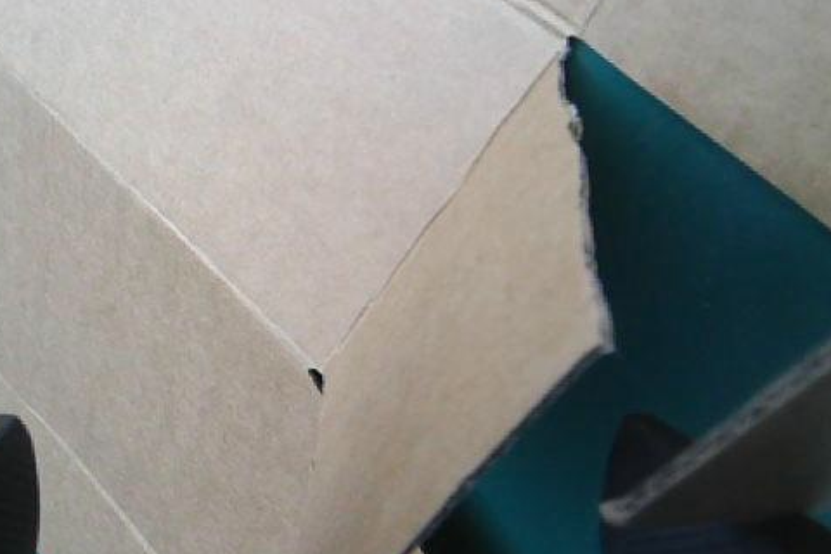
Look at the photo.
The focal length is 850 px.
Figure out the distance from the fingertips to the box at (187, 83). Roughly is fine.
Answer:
I'd put it at 12 centimetres.
